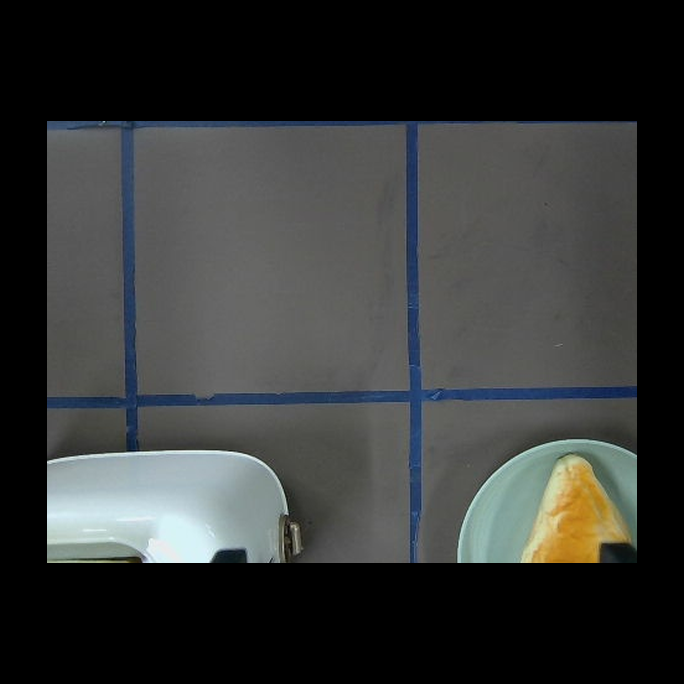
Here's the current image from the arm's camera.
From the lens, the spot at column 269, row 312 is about fifty centimetres away.
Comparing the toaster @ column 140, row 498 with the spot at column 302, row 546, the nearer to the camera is the toaster @ column 140, row 498.
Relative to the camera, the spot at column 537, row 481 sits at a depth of forty-eight centimetres.
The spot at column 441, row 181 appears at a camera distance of forty-nine centimetres.
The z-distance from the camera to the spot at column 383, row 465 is fifty centimetres.
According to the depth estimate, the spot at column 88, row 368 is fifty-one centimetres from the camera.
